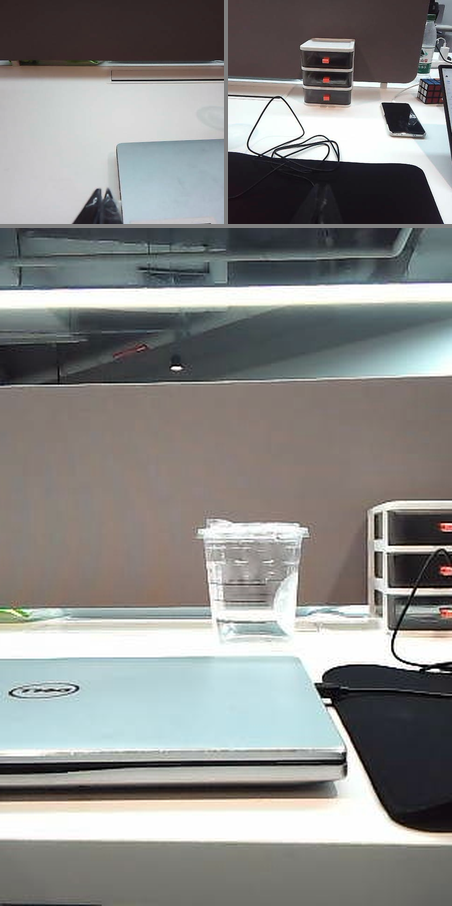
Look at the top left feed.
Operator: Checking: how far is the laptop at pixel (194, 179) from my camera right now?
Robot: It's about 264 mm away.
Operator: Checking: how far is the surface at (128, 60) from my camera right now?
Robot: It's about 707 mm away.
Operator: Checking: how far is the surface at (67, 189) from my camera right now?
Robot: It's about 282 mm away.
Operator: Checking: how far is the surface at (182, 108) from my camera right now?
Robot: It's about 466 mm away.
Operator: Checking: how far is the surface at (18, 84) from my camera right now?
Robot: It's about 581 mm away.
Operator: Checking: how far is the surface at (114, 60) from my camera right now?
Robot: It's about 707 mm away.
